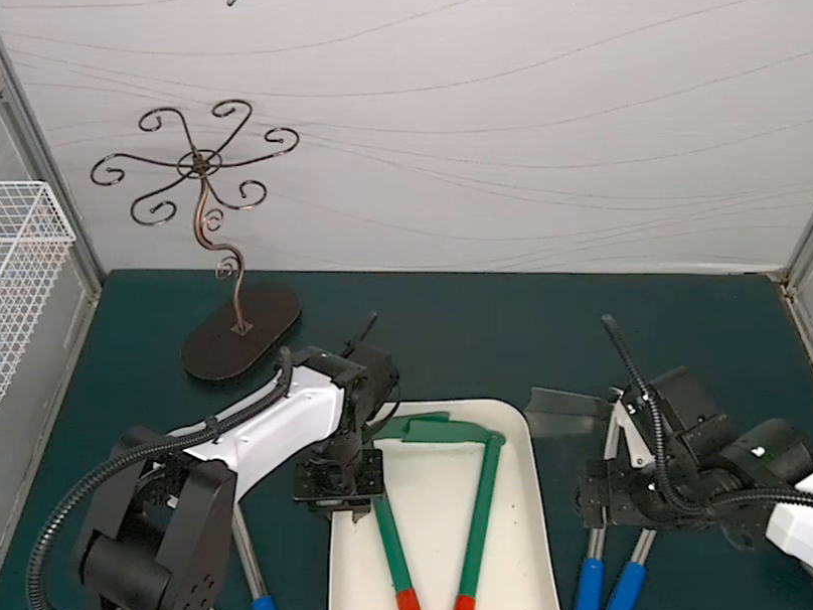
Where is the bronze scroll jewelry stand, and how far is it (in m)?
(200, 174), 0.928 m
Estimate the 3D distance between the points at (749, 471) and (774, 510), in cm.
3.2
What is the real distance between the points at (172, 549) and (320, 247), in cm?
79.5
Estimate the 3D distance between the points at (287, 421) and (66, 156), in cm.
70.7
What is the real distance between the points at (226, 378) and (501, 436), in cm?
41.5
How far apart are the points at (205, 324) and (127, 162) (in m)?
0.303
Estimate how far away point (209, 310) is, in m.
1.166
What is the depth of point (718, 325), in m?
1.199
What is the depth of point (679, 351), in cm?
116.0
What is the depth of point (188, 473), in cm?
54.1
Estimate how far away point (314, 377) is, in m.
0.679
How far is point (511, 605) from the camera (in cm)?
88.6
